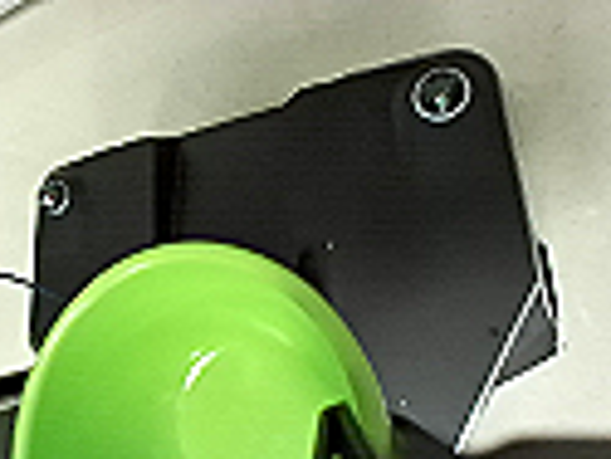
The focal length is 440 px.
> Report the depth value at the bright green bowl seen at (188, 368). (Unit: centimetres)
17.8cm
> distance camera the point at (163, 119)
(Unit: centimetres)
91.8cm
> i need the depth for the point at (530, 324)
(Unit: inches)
15.8in
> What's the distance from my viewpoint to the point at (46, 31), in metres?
1.050m
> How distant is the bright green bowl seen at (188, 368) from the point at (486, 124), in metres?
0.365m
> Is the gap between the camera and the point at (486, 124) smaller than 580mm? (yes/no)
yes
